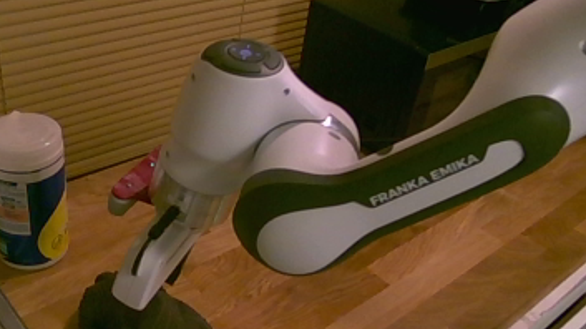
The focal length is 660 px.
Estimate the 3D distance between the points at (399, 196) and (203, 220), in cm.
21.0
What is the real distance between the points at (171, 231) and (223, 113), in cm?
13.7
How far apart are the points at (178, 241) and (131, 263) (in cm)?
4.9
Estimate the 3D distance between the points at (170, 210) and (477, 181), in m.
0.278
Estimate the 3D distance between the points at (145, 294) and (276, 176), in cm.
19.4
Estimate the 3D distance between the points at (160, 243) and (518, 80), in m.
0.331
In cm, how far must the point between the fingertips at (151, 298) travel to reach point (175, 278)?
4.1
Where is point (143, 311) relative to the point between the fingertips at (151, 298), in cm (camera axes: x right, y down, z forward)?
-0.3, 0.1, -6.9
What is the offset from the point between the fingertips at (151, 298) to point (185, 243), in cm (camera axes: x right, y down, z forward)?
4.3, -7.7, -10.5
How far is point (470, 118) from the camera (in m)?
0.473
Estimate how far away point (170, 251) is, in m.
0.623
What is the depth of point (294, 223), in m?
0.507
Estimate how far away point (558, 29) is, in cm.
47.2
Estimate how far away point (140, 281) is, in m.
0.624
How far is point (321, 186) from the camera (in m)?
0.502
